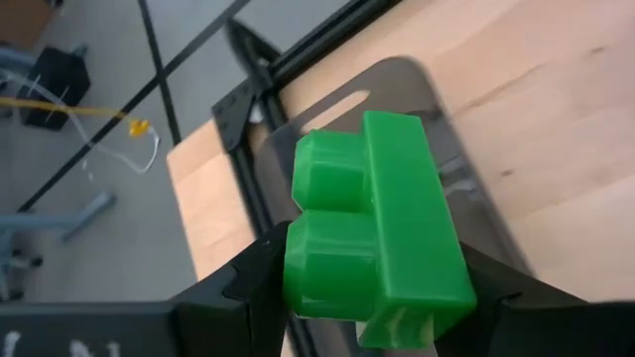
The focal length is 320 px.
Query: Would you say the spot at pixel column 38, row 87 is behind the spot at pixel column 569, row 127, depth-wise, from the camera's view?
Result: Yes.
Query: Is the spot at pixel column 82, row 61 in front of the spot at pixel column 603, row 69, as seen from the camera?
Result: No.
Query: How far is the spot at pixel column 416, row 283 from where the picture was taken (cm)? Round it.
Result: 7
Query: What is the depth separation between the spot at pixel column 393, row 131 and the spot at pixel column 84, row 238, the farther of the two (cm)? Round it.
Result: 171
